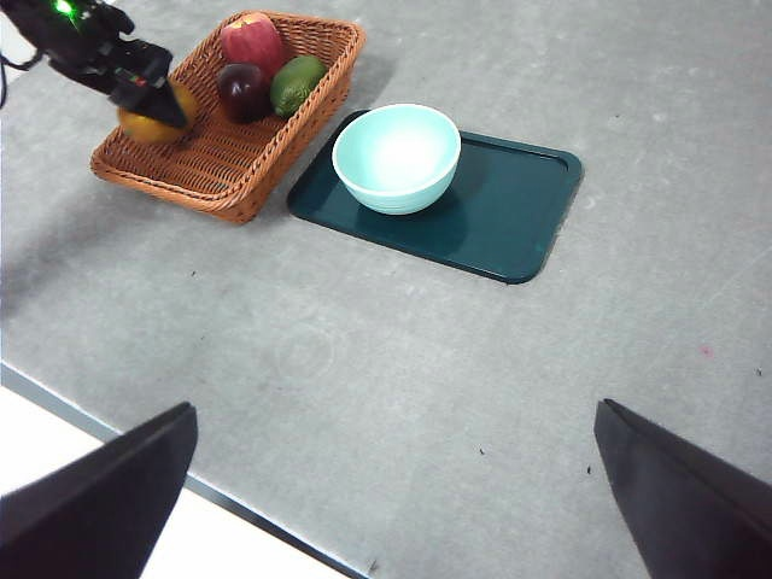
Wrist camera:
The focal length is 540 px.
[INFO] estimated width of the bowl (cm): 12.1
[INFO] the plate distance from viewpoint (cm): 51.9
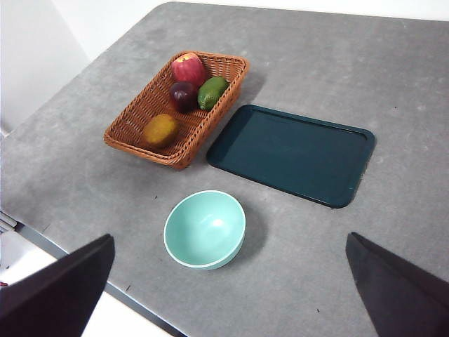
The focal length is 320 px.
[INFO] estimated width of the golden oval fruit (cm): 7.0
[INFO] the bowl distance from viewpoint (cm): 49.3
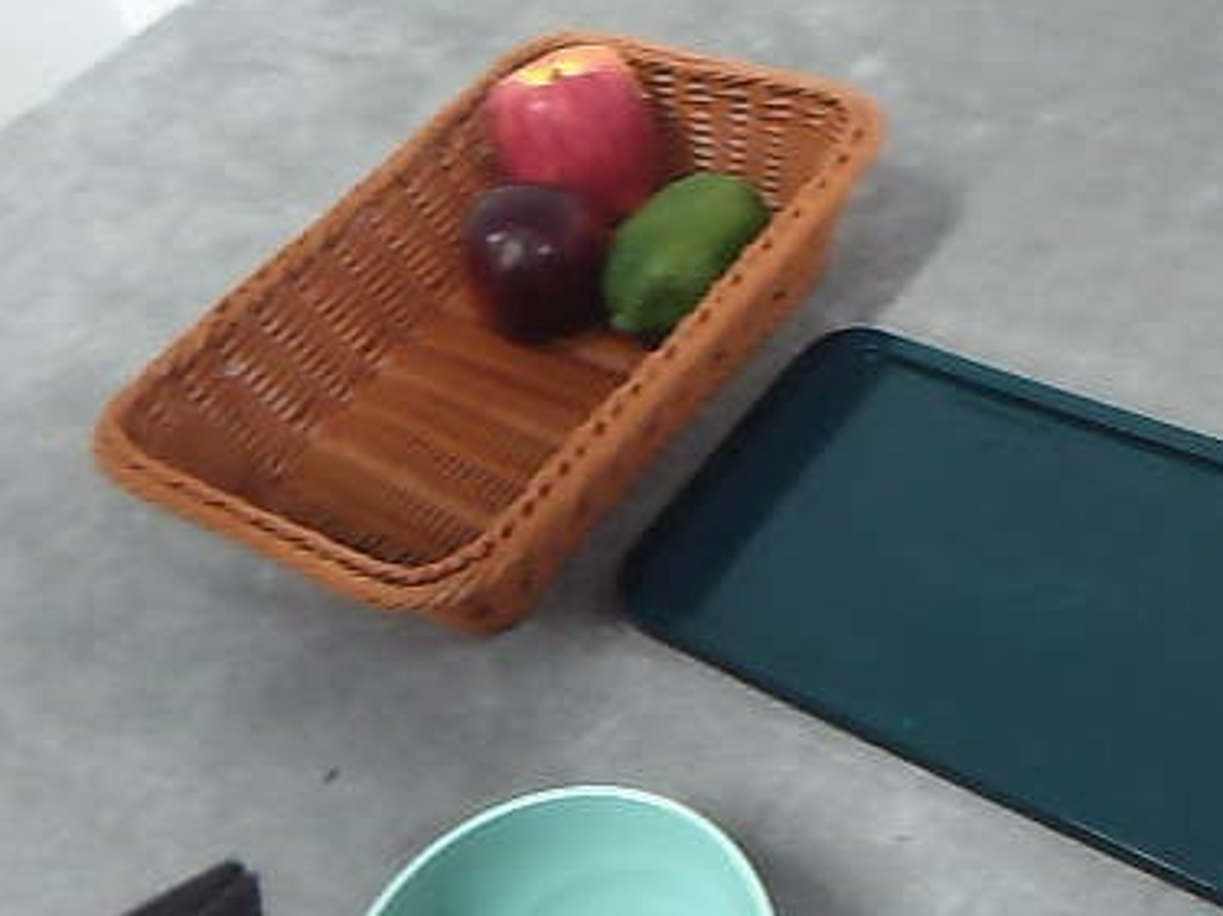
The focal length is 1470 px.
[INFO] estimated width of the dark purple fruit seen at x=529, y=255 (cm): 5.1
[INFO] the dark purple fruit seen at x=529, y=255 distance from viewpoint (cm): 57.0
